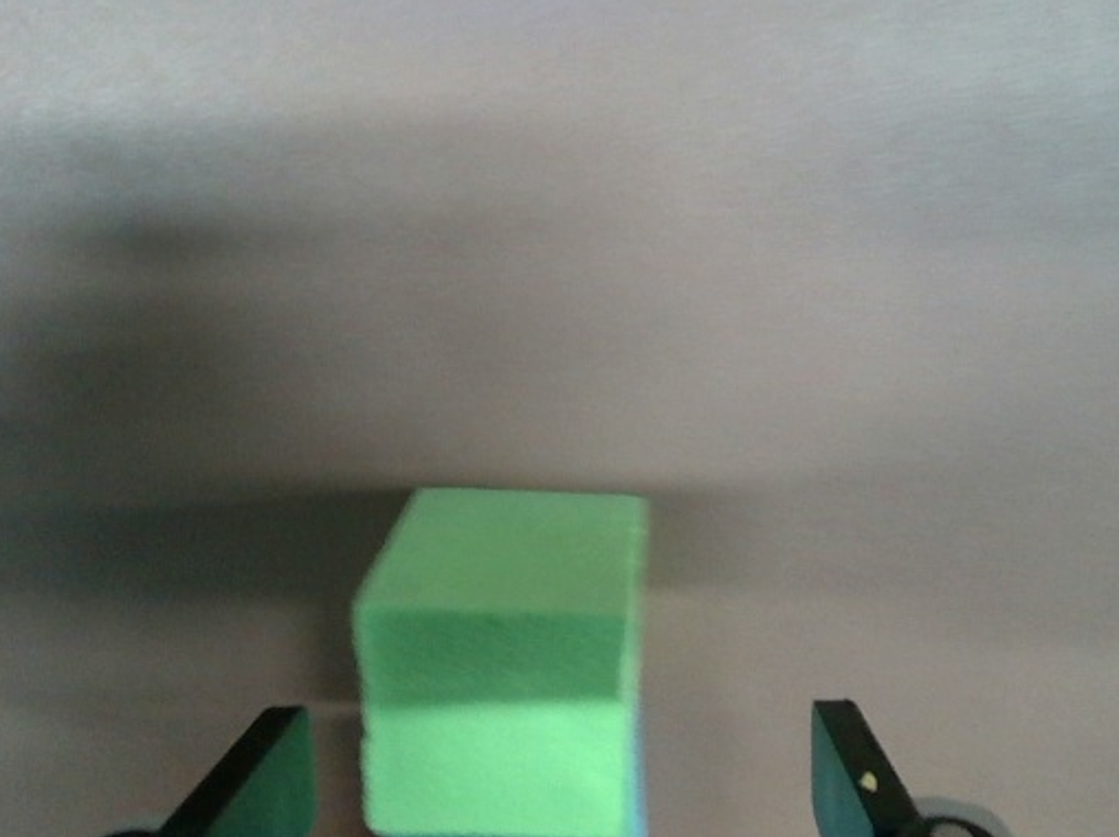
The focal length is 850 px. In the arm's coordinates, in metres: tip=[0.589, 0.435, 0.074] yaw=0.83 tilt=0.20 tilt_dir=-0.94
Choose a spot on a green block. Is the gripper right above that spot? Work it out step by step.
Green block: pixel (495, 611)
Spot straight below the gripper: (567, 694)
Offset right in the picture ~ -0.015 m
Offset up in the picture ~ 0.018 m
Picture right, in the arm's axes = (cos(yaw), sin(yaw)) = (cos(0.83), sin(0.83)) = (0.675, 0.738)
Picture up, in the arm's axes = (-sin(yaw), cos(yaw)) = (-0.738, 0.675)
Move = offset right * picture right + offset up * picture up = -0.015 * (0.675, 0.738) + 0.018 * (-0.738, 0.675) = (-0.023, 0.001) m
Goal = tip + move = (0.589, 0.435) + (-0.023, 0.001) = (0.566, 0.436) m
Distance to move = sqrt((-0.023)**2 + 0.001**2) = 0.023 m
Lined up (within 0.02 m)? 0.023 >= 0.02, so no
